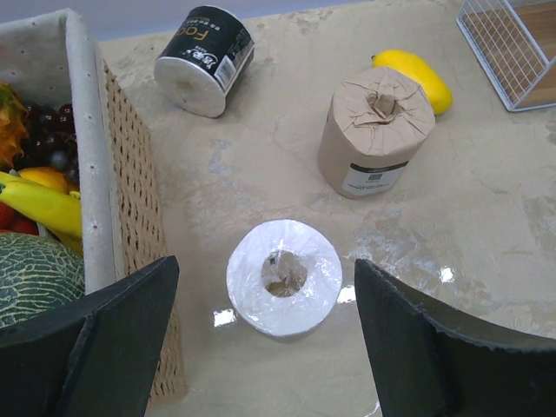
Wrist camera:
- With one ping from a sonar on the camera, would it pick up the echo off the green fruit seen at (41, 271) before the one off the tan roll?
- Yes
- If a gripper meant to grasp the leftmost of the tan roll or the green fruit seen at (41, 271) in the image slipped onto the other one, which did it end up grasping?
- The tan roll
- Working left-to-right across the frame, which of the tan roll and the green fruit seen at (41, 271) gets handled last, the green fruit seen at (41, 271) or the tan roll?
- The tan roll
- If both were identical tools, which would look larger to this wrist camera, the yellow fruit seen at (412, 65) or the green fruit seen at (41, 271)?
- The green fruit
